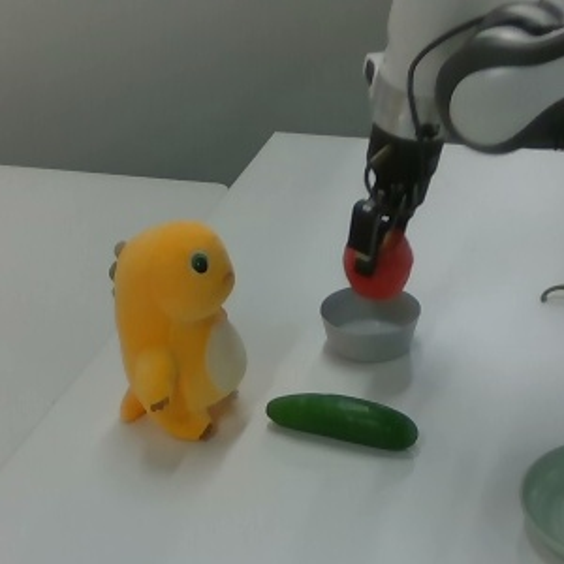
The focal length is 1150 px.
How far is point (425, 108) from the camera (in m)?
1.10
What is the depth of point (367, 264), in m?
1.25
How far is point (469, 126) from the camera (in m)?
0.99
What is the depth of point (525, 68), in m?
0.95
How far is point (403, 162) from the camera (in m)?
1.16
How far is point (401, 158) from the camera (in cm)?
115.4
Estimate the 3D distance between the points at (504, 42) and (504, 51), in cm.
1.8
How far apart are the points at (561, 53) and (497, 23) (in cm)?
9.1
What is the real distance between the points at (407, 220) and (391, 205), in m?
0.08
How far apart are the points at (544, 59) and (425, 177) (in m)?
0.24
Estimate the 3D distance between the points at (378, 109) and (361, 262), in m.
0.18
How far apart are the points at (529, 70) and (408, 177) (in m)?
0.23
